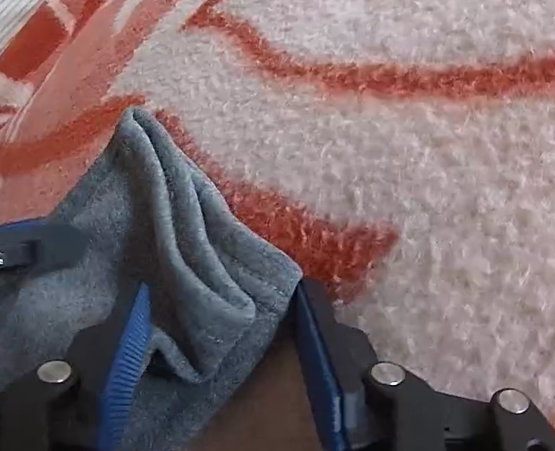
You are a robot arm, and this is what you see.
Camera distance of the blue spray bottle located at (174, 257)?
I don't see the blue spray bottle anywhere in the frame.
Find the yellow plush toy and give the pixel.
I can't answer that: there isn't a yellow plush toy in the photo.
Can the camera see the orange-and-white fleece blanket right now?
yep
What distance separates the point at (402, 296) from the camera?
111 mm
